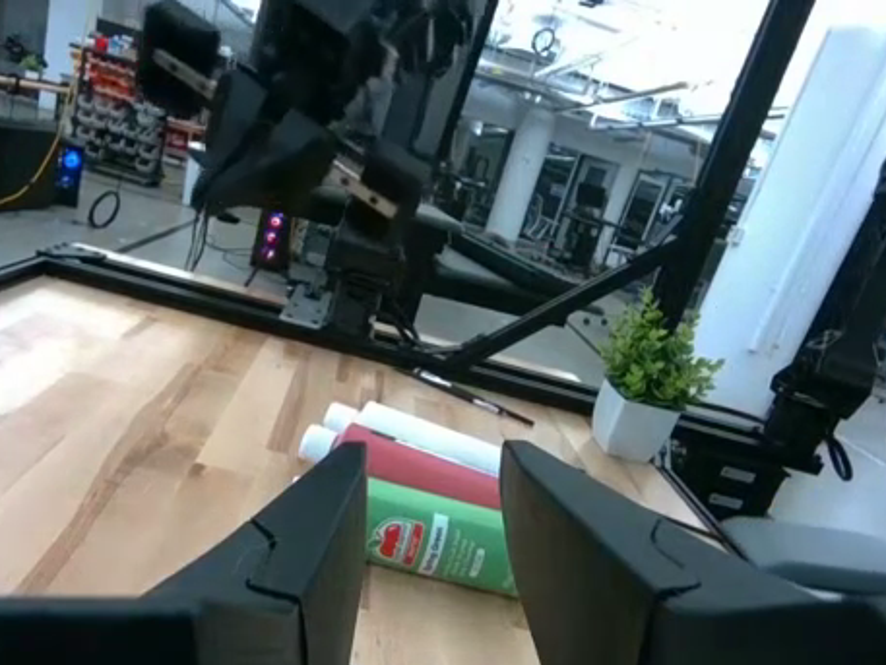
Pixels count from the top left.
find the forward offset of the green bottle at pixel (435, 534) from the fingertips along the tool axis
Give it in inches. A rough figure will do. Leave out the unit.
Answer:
9
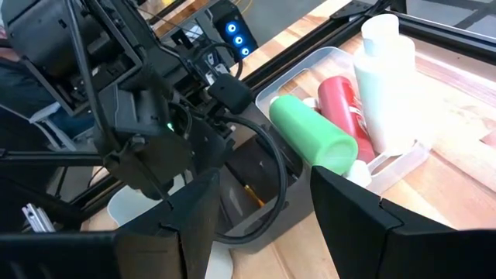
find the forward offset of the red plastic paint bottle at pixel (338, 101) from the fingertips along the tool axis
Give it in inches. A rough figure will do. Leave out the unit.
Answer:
9
